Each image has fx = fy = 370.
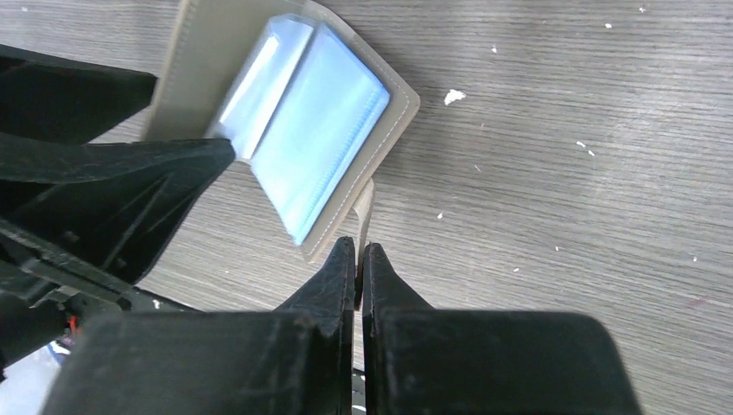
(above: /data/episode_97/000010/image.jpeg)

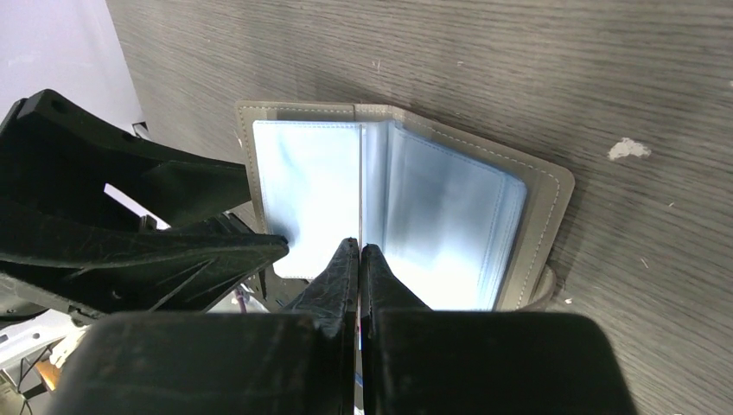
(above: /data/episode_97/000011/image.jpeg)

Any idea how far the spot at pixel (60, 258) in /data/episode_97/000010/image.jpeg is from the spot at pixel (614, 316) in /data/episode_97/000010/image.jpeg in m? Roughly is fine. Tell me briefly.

About 0.24 m, straight-line.

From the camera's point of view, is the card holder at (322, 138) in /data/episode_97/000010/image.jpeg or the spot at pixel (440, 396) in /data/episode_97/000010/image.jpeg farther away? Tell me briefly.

The card holder at (322, 138) in /data/episode_97/000010/image.jpeg.

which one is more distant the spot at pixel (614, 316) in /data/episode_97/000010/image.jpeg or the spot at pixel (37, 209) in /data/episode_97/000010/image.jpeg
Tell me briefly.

That's the spot at pixel (614, 316) in /data/episode_97/000010/image.jpeg.

